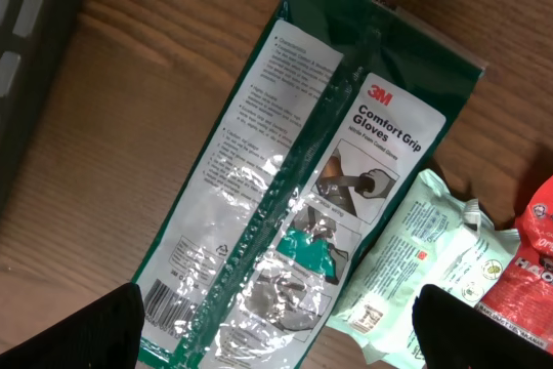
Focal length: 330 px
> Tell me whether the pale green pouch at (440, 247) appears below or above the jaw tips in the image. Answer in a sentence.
The pale green pouch at (440, 247) appears above the jaw tips in the image.
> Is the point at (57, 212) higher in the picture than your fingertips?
Yes.
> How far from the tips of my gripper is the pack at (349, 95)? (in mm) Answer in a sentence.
The gap from the gripper tips to the pack at (349, 95) is around 155 millimetres.
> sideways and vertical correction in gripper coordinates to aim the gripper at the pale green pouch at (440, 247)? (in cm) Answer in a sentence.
The alignment correction needed for the pale green pouch at (440, 247) in the gripper frame is 10.7 centimetres to the right and 5.8 centimetres down.
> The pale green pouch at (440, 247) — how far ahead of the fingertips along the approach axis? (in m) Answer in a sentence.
Ignoring sideways offset, the pale green pouch at (440, 247) is ahead of the fingertips along the approach axis by 0.103 metres.
